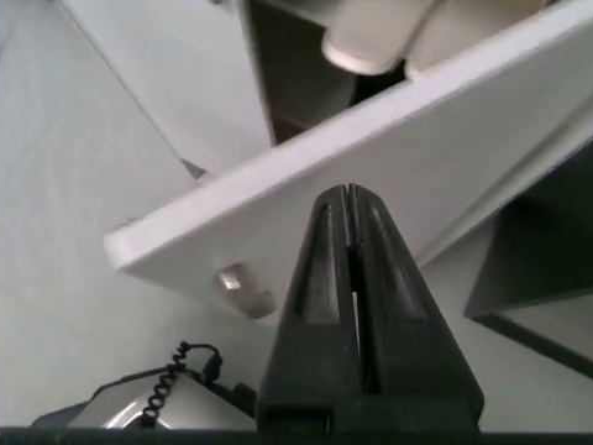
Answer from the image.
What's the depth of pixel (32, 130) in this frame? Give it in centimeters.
about 106.3 cm

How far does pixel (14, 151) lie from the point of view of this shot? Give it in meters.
about 1.049 m

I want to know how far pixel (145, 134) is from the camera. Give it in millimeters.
about 1023 mm

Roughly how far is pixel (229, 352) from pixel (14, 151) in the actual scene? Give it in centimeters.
about 75.7 cm

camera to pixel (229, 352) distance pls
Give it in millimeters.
about 857 mm

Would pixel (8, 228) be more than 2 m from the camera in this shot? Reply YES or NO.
NO

